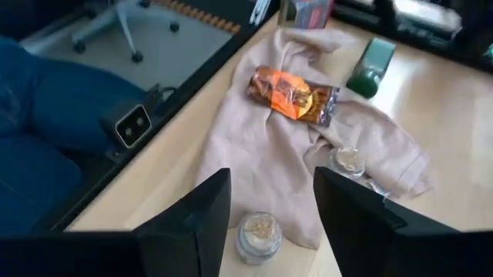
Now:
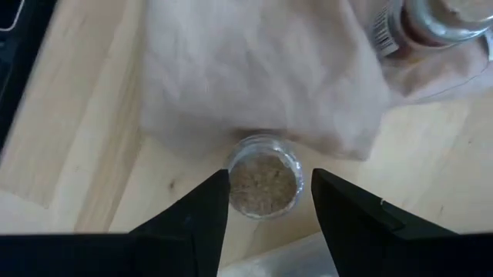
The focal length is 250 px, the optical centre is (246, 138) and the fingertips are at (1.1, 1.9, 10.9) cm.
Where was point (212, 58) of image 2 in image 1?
[235, 175]
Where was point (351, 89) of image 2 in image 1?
[305, 198]
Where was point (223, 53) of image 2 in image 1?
[240, 173]
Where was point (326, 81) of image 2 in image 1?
[292, 191]
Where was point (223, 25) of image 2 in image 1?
[241, 161]
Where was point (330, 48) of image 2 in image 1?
[293, 177]
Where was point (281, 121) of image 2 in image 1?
[269, 209]
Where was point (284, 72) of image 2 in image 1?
[271, 185]
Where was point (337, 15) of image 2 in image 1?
[297, 164]
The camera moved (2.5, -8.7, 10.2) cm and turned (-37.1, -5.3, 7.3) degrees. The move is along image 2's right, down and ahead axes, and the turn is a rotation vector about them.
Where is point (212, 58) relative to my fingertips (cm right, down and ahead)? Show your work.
In image 1: (235, 175)
Lens distortion: small
With the camera's turn undone = (235, 175) rotated by (37.1, 5.3, -7.3) degrees = (253, 1)
Disparity in y = 1 - 58 = -57 px
Pixels from centre = 1 - 138 = -137 px
Depth = (focal length · move down - pixels from centre · move ahead) / disparity = (250 · (-8.7) - (-137) · 10.2) / (-57) = (-2175 - (-1397.4)) / (-57) = -777.6 / (-57) = 13.6 cm
Right of the camera = (x - centre x) · depth / focal length = (212 - 246) · 13.6 / 250 = -1.8 cm
Down from the camera = (y - centre y) · depth / focal length = (58 - 138) · 13.6 / 250 = -4.4 cm
From the fingertips = (right, down, depth) - fingertips = (-1.8, -4.4, 13.6) - (1.1, 1.9, 10.9) = (-2.9, -6.3, 2.7) cm
If I closed now, would that point be between the fingertips? no
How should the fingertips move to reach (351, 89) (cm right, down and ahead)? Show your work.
In image 1: (305, 198)
Lens distortion: small
With the camera's turn undone = (305, 198) rotated by (37.1, 5.3, -7.3) degrees = (333, 17)
Disparity in y = 17 - 89 = -72 px
Pixels from centre = 17 - 138 = -121 px
Depth = (focal length · move down - pixels from centre · move ahead) / disparity = (250 · (-8.7) - (-121) · 10.2) / (-72) = (-2175 - (-1234.2)) / (-72) = -940.8 / (-72) = 13.1 cm
Right of the camera = (x - centre x) · depth / focal length = (351 - 246) · 13.1 / 250 = 5.5 cm
Down from the camera = (y - centre y) · depth / focal length = (89 - 138) · 13.1 / 250 = -2.6 cm
From the fingertips = (right, down, depth) - fingertips = (5.5, -2.6, 13.1) - (1.1, 1.9, 10.9) = (4.4, -4.5, 2.2) cm
If I closed now, would that point be between the fingertips? no
